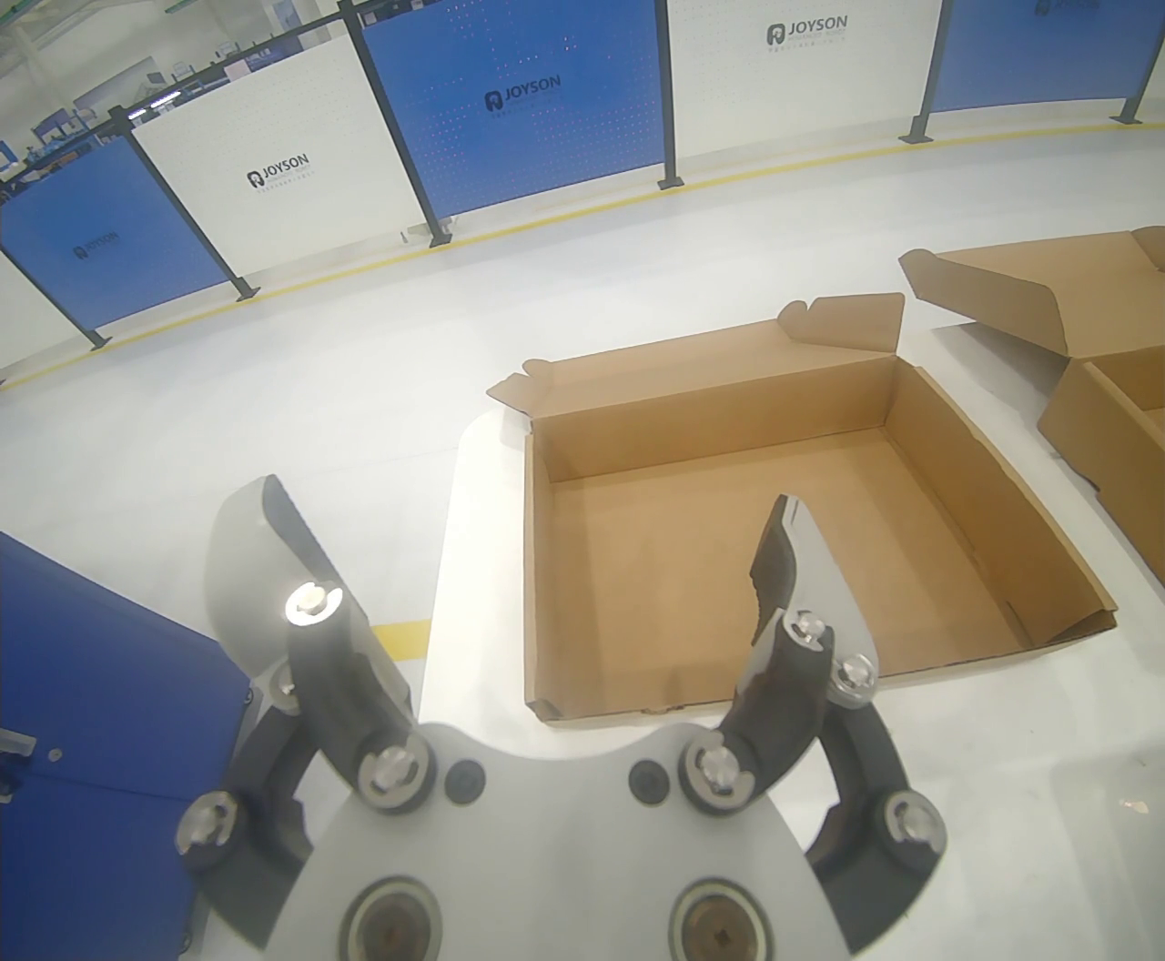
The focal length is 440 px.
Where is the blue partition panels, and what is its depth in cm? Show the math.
Location: (521, 93)
Edge pixels: (398, 120), (657, 55)
Size in the image = sqrt((657 - 398)^2 + (120 - 55)^2) = 267 px
True size ≈ 151.8 cm
Depth = focal length * true size / size in the image = 440 * 151.8 / 267 = 250.2 cm
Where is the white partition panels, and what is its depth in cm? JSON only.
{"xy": [281, 175], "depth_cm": 267.8}
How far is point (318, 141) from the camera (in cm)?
254.1
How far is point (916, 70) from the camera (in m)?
2.224
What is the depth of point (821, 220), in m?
2.136
